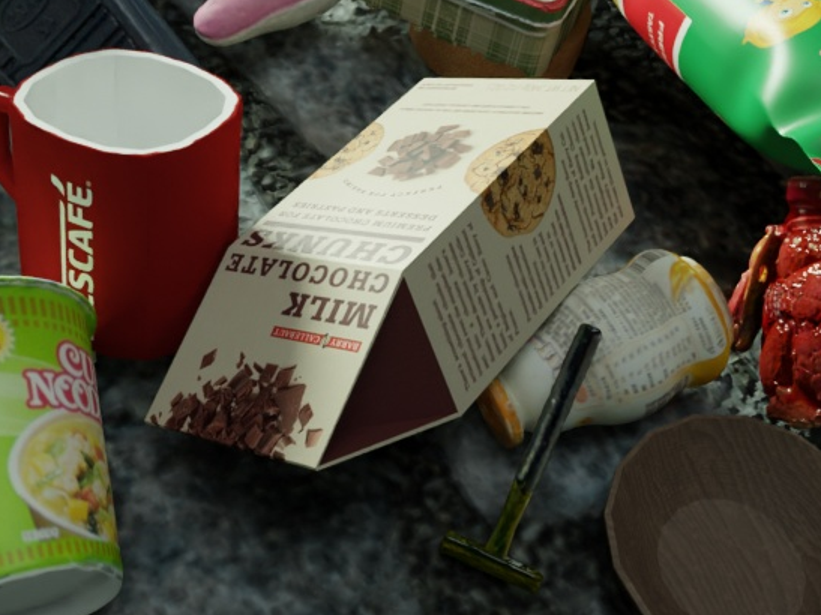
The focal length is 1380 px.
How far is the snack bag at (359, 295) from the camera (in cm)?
56.0
